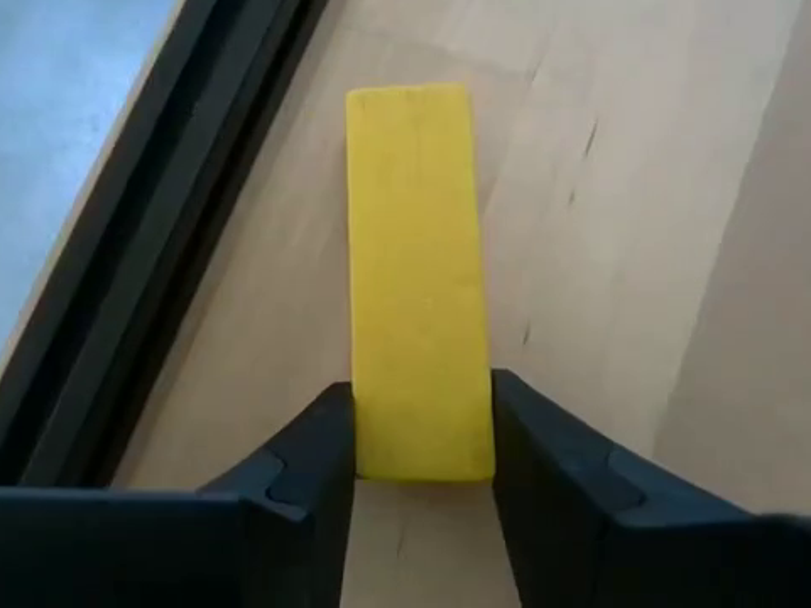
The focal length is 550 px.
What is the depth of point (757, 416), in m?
0.103
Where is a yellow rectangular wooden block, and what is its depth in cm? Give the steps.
Position in the image: (418, 277)
Edge pixels: (404, 87), (426, 481)
Span in the image = sqrt((426 - 404)^2 + (481 - 87)^2) = 395 px
Actual span: about 7.5 cm
Depth = focal length * actual span / span in the image = 550 * 7.5 / 395 = 10.4 cm
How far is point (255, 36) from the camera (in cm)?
10.9
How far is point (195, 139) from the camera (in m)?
0.107
